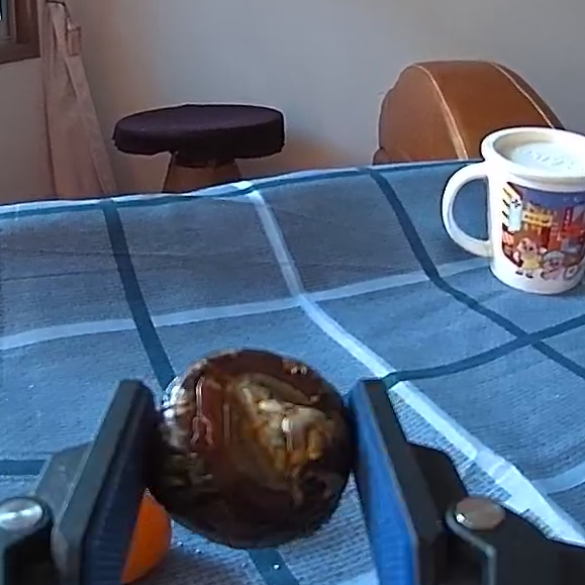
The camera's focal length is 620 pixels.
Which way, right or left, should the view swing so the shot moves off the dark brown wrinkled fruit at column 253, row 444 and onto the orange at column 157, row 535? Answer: Left
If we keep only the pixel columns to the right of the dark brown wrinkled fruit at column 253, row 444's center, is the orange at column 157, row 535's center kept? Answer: No
